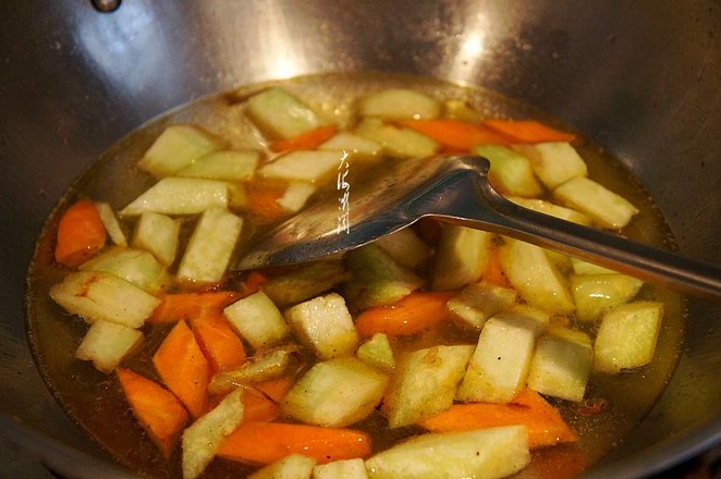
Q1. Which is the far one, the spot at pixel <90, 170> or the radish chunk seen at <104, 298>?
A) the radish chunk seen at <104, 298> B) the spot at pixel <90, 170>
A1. B) the spot at pixel <90, 170>

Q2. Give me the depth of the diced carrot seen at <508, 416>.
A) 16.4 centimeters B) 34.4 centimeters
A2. B) 34.4 centimeters

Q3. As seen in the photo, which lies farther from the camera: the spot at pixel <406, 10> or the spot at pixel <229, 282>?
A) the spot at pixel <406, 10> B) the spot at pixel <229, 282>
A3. A) the spot at pixel <406, 10>

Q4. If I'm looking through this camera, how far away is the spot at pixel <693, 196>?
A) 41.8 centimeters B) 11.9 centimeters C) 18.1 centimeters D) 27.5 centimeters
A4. A) 41.8 centimeters

